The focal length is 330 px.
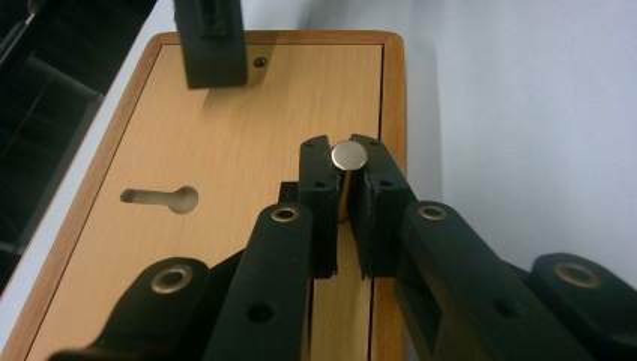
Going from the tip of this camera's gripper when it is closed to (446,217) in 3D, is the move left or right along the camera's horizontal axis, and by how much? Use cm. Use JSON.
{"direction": "right", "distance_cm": 2.5}

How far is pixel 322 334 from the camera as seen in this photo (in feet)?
0.327

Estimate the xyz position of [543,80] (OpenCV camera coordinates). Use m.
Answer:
(0.083, -0.037, 0.119)

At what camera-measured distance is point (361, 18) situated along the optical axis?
0.658ft

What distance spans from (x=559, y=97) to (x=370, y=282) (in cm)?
9.2

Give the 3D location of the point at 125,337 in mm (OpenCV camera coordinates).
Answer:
(-29, 24, 49)

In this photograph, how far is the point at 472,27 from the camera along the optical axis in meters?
0.149

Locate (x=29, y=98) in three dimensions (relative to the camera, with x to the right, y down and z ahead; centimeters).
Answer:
(-120.7, -34.3, 134.9)

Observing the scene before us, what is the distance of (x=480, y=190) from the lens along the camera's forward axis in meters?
0.115

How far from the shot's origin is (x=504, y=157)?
0.379ft

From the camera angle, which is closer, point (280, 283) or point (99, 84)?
point (280, 283)

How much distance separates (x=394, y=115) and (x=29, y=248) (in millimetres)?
432

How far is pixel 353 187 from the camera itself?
99mm

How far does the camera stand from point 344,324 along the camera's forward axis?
0.100 m

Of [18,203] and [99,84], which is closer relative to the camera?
[18,203]

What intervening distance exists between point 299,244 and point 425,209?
0.032 m

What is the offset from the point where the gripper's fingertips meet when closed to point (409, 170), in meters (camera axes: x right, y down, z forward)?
(0.033, 0.001, 0.027)

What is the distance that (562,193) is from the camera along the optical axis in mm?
100

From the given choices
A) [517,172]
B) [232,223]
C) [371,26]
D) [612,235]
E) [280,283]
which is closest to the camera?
[280,283]

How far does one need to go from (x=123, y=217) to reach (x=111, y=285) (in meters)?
0.031

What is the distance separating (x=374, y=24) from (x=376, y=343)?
0.554ft

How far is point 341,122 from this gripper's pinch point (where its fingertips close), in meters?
0.046

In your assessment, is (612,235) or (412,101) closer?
(612,235)

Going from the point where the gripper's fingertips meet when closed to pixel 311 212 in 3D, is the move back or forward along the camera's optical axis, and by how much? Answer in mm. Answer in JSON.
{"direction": "back", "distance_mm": 30}

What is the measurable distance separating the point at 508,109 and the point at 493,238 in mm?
51

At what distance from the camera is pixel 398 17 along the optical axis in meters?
0.181

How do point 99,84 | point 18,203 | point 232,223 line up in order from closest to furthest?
point 232,223, point 18,203, point 99,84
